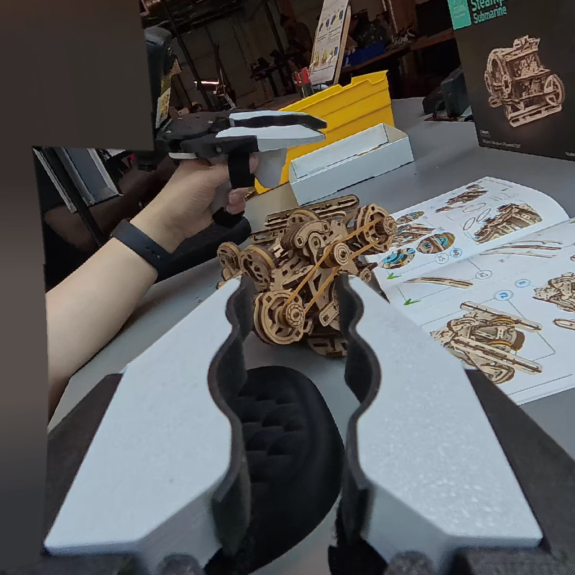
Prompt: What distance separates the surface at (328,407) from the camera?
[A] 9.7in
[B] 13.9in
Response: A

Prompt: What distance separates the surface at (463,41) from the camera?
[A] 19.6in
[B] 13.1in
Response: A

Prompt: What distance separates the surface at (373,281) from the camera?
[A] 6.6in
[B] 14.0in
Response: B

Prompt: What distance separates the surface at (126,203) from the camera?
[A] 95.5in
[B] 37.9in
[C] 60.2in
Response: C

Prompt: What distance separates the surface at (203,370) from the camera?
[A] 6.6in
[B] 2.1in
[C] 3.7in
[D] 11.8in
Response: C

